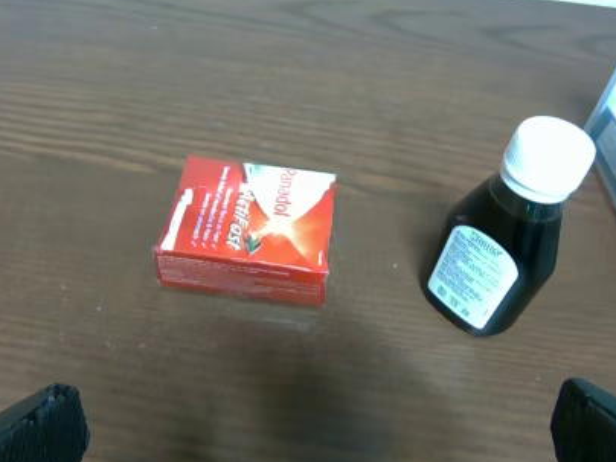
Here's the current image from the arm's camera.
### Left or right: where is the red box @ (x=244, y=246) relative to the jaws? Tell me briefly.
Left, I think.

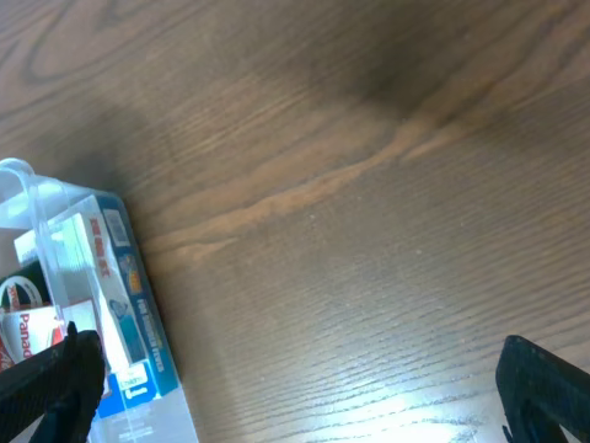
### Left or right: where is the container @ (x=6, y=202) relative to the jaws? Tell me briefly.
Left, I think.

